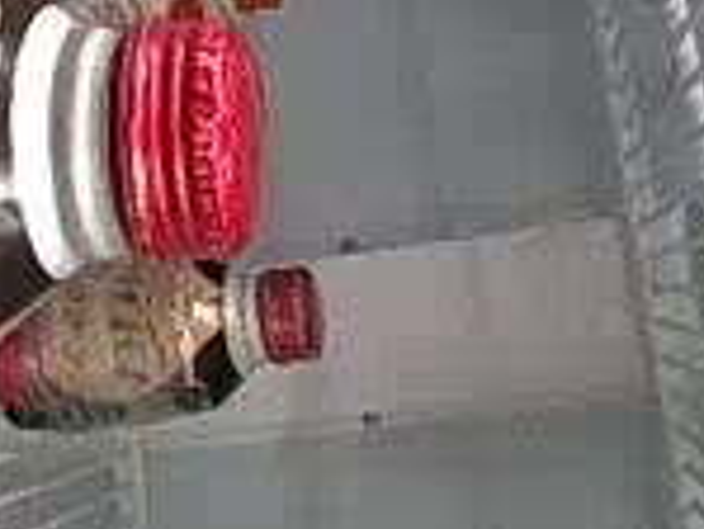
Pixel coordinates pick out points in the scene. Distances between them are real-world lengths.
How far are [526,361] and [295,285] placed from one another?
0.18 meters

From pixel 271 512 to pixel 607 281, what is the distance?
0.22 meters

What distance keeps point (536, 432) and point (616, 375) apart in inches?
2.09

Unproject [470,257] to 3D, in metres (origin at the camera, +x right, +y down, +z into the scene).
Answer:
(0.061, -0.005, 0.540)

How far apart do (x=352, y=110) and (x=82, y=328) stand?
0.23 metres

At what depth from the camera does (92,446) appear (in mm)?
547

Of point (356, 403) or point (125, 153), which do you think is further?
point (356, 403)

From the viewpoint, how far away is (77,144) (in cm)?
15.8

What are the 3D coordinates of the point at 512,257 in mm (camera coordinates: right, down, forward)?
(82, -5, 537)

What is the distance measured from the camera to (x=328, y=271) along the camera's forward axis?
552 mm

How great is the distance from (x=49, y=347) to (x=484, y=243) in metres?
0.24

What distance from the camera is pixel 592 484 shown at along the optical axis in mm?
549

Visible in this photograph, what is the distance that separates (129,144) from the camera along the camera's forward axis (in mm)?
158

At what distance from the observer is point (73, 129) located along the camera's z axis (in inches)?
6.19

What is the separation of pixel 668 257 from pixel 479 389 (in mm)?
121

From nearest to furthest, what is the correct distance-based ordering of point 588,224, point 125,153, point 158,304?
point 125,153 → point 158,304 → point 588,224

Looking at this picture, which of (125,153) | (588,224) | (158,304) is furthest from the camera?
(588,224)

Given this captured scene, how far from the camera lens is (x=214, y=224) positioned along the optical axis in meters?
0.16

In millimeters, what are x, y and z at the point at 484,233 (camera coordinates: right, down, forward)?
(69, -17, 547)

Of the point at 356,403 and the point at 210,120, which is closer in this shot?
the point at 210,120

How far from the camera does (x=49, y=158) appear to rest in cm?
15.6

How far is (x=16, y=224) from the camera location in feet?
0.51
